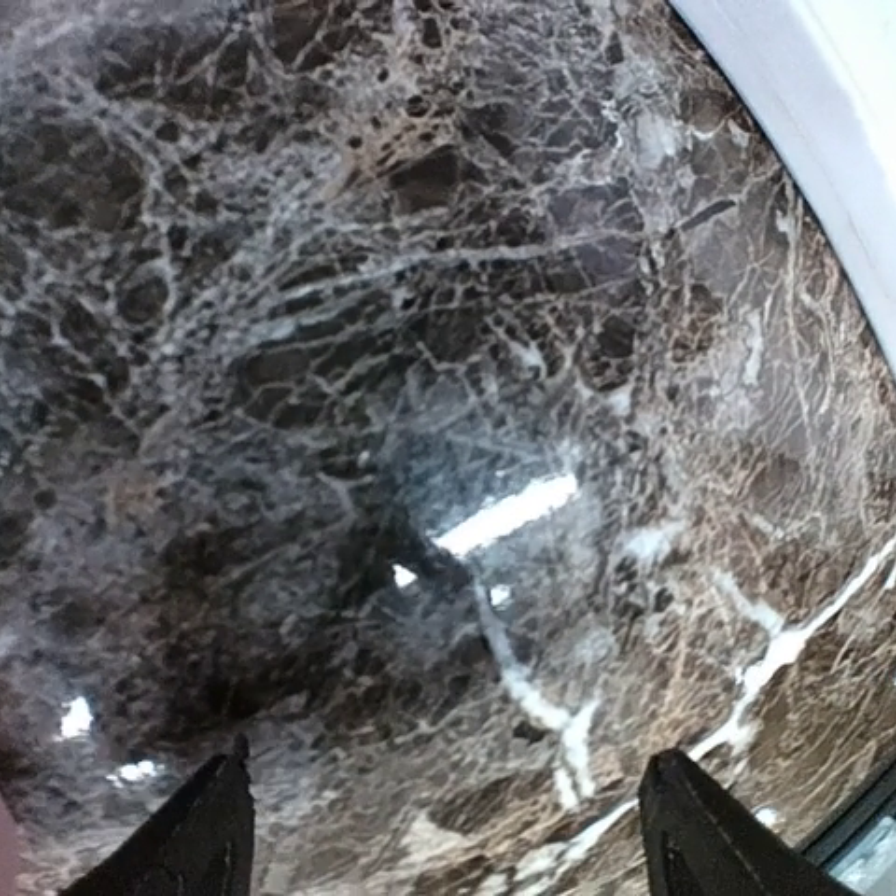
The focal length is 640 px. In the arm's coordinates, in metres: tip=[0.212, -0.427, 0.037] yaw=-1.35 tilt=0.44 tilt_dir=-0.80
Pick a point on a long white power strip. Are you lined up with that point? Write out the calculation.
Long white power strip: pixel (872, 94)
Where the gripper would land: (409, 718)
Offset right in the image ≈ 0.085 m
Offset up in the image ≈ 0.119 m
Image right, in the arm's axes = (cos(yaw), sin(yaw)) = (cos(-1.35), sin(-1.35)) = (0.219, -0.976)
Image up, in the arm's axes = (-sin(yaw), cos(yaw)) = (0.976, 0.219)
Move = offset right × image right + offset up × image up = 0.085 × (0.219, -0.976) + 0.119 × (0.976, 0.219) = (0.135, -0.057) m
New position = tip + move = (0.212, -0.427) + (0.135, -0.057) = (0.347, -0.484) m
Distance to move = √(0.135² + (-0.057)²) = 0.147 m
Lined up (within 0.02 m)? 0.147 ≥ 0.02, so no
